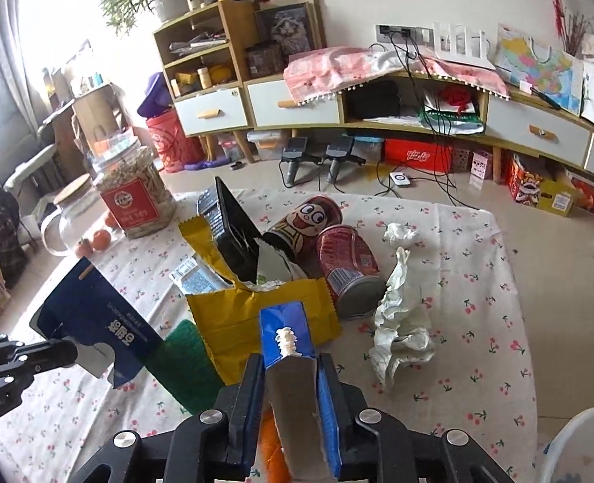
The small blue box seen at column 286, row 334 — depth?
Approximately 4.4 inches.
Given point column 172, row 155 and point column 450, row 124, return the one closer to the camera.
Point column 450, row 124 is nearer.
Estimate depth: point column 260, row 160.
About 52.5 inches.
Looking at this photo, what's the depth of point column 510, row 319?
Roughly 8.7 inches from the viewpoint.
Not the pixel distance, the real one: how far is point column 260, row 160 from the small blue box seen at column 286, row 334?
They're about 51.3 inches apart.
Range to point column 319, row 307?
Close to 8.7 inches.
